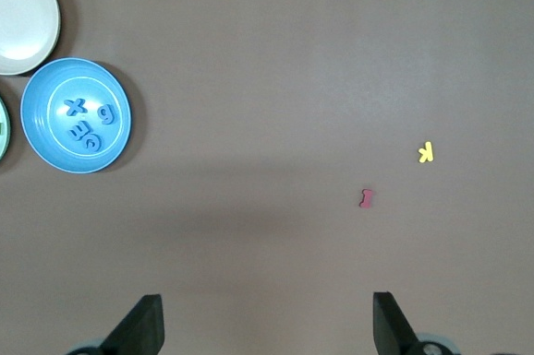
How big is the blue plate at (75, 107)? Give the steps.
Real span ≈ 19.8 cm
Edges: (76, 58), (76, 172)
Span in pixels = 172 - 58 = 114 px
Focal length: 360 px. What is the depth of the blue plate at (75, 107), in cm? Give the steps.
Distance from the camera = focal length × real span / span in pixels = 360 × 19.8 / 114 = 62.5 cm
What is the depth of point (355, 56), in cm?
58.9
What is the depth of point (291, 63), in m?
0.598
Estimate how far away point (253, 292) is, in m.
0.658
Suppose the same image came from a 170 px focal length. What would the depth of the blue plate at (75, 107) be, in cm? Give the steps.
Distance from the camera = focal length × real span / span in pixels = 170 × 19.8 / 114 = 29.5 cm
